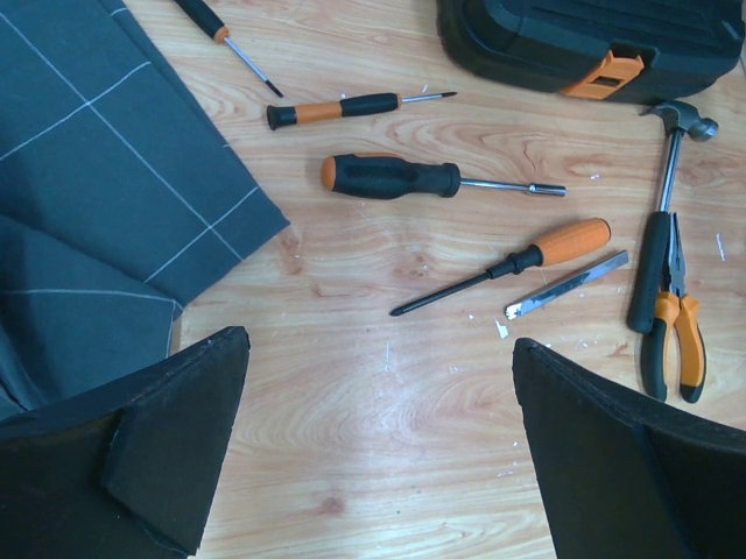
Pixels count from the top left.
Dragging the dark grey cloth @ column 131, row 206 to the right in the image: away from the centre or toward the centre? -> Toward the centre.
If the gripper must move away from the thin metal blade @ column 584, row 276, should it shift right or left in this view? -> Left.
